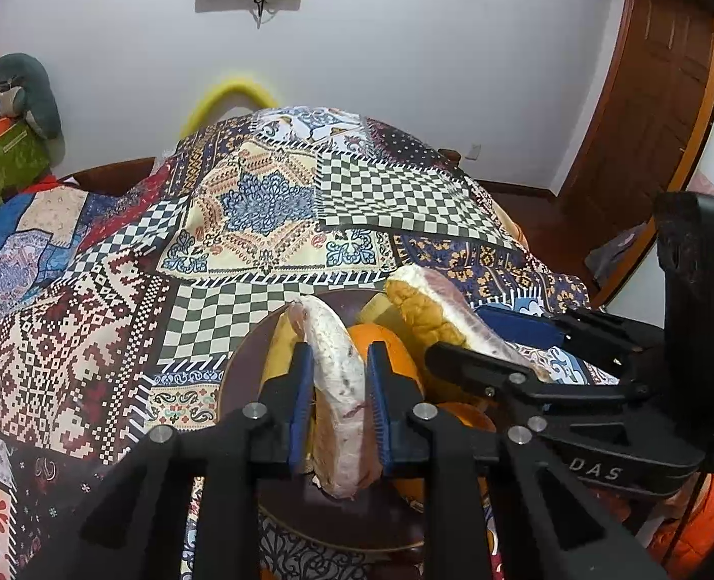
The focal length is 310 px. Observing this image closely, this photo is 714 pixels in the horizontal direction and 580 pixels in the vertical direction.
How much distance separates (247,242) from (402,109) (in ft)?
4.291

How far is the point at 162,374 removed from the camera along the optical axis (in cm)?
18.3

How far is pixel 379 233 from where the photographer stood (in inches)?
13.19

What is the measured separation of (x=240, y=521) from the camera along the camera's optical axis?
4.3cm

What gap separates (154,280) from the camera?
24.5 cm

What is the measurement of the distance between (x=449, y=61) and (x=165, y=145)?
4.445 feet

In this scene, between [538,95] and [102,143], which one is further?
[538,95]

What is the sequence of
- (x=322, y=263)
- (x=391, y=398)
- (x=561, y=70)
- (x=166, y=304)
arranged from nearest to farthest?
(x=391, y=398) < (x=166, y=304) < (x=322, y=263) < (x=561, y=70)

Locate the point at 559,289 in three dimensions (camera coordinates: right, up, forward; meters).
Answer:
(0.251, -0.003, 0.328)

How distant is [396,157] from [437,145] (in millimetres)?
1177

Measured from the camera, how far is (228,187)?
1.125 ft

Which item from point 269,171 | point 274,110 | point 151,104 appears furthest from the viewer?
point 151,104

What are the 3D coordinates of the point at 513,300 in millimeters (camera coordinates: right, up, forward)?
(158, -13, 288)

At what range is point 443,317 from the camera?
146mm

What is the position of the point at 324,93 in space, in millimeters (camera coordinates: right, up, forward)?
(-131, 840, 1137)

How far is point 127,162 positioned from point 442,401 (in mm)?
843

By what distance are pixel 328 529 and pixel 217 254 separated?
26.2 centimetres

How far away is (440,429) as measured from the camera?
0.073 metres

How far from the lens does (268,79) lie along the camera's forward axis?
1.020 meters

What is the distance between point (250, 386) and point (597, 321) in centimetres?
21.9

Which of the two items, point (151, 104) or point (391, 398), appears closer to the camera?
point (391, 398)

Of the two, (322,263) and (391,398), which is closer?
(391,398)

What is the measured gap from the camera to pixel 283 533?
0.428ft
